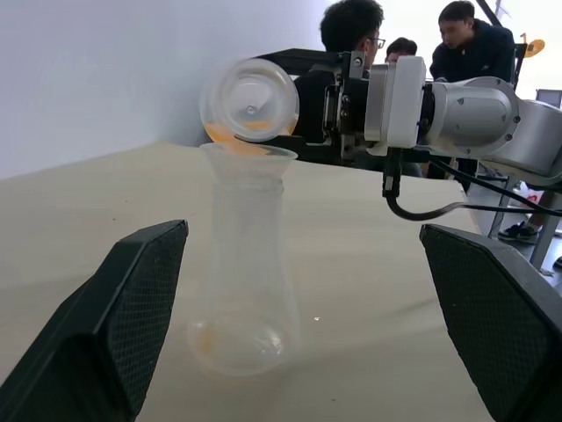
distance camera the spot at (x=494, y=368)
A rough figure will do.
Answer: About 7 cm from the camera.
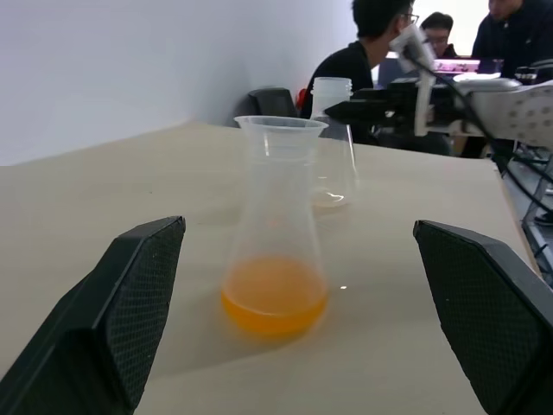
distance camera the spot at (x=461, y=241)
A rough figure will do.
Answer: About 8 cm from the camera.
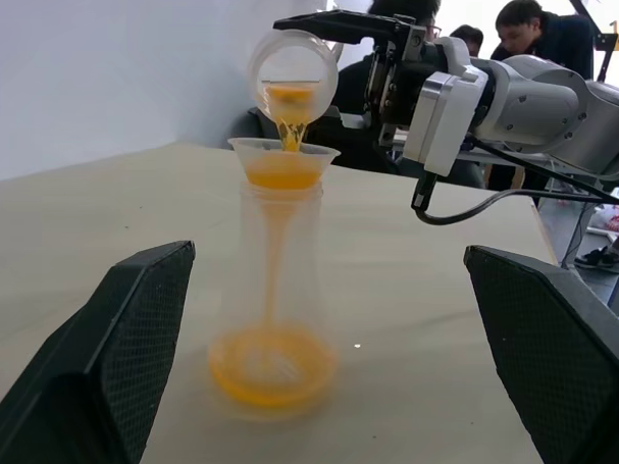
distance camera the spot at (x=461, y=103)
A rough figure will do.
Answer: About 22 cm from the camera.
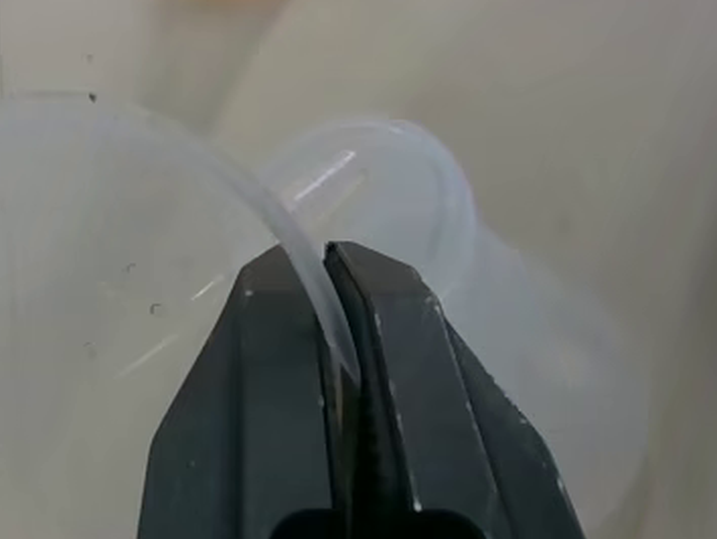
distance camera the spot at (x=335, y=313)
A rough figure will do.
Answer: About 8 cm from the camera.
